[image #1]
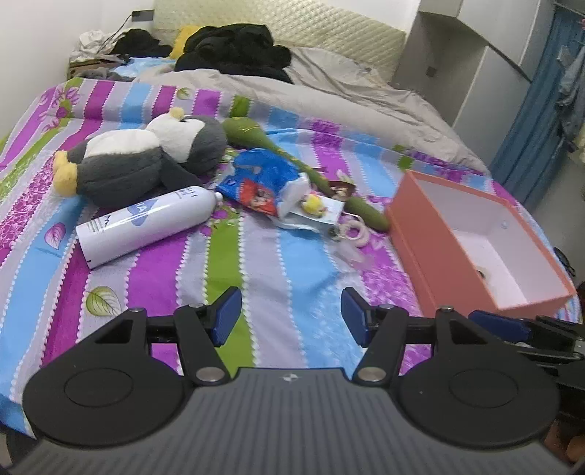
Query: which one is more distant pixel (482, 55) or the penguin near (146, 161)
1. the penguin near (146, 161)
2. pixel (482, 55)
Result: 2
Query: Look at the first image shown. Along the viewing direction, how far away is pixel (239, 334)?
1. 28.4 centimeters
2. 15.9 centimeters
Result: 1
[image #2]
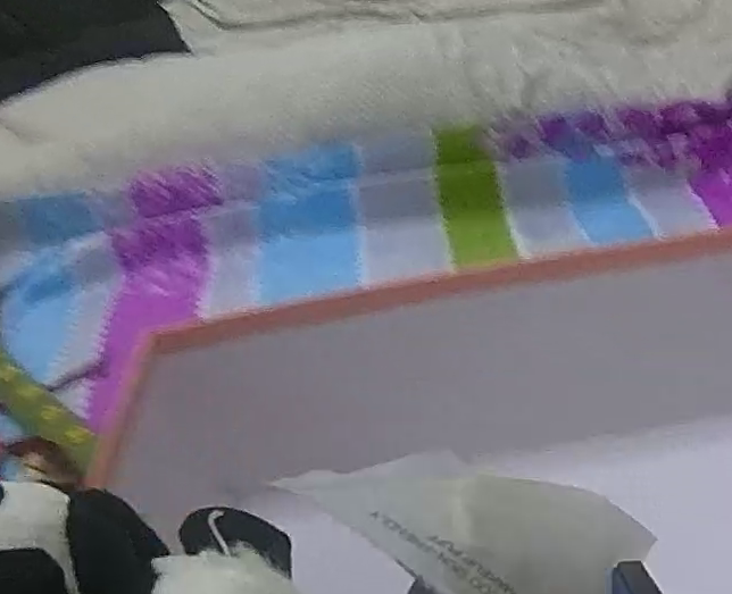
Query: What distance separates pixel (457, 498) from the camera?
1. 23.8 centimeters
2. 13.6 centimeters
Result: 2
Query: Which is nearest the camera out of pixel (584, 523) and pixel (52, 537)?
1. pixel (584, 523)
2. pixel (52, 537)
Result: 1
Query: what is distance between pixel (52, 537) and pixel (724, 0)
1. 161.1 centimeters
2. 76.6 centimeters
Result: 2
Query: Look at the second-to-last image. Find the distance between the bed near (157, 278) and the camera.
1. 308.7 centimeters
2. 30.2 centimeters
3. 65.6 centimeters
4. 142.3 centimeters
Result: 2
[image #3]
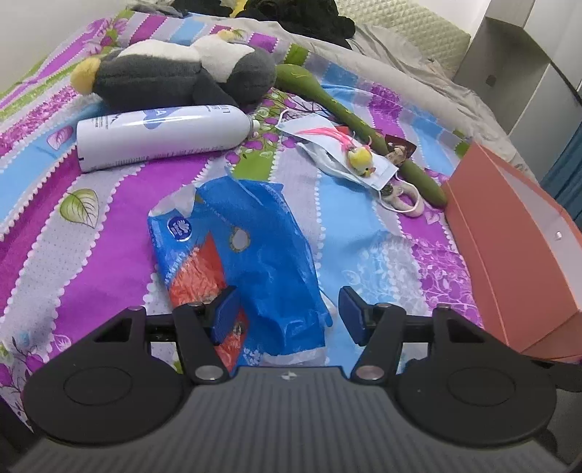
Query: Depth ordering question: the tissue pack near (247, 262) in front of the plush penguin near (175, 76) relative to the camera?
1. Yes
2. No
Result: 1
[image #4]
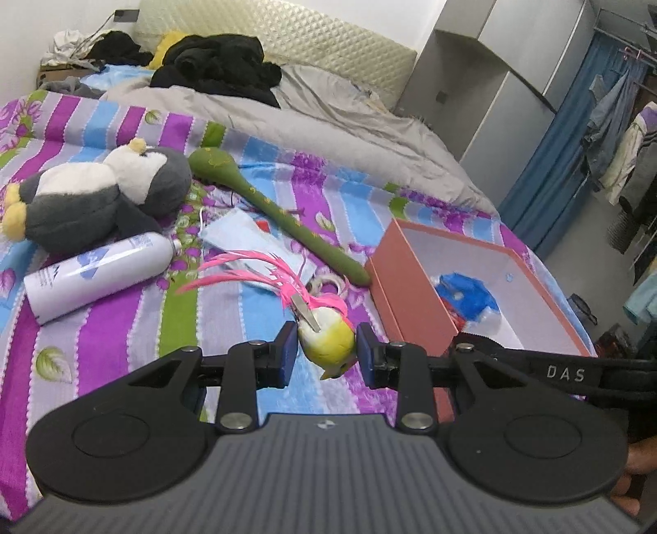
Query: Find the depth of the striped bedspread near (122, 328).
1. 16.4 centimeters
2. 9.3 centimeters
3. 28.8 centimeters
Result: 3
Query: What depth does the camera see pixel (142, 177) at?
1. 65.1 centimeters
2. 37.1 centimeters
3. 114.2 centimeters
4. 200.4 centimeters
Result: 2
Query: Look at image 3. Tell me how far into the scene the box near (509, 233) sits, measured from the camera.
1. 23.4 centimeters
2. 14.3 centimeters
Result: 1
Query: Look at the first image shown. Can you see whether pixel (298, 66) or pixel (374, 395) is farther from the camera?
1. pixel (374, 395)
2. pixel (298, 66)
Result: 2
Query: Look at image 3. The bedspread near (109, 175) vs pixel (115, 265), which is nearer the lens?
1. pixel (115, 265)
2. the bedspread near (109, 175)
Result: 1
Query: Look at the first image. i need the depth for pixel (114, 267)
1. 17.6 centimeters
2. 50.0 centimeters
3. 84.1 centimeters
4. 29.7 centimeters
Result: 4
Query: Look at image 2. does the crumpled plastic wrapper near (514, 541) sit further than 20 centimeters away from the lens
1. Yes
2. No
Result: 2
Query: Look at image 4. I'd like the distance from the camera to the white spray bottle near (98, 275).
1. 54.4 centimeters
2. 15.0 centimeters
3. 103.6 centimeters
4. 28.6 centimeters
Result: 4
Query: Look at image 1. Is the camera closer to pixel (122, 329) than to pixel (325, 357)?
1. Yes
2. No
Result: 1
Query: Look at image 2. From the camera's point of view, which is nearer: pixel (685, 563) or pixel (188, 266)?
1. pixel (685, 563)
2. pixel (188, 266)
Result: 1
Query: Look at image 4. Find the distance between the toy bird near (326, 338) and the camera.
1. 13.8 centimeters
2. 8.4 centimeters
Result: 1
